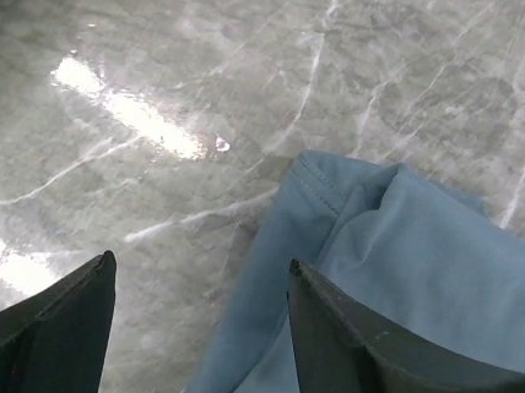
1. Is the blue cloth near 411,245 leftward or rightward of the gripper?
right
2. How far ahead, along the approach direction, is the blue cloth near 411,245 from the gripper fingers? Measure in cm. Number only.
3.8
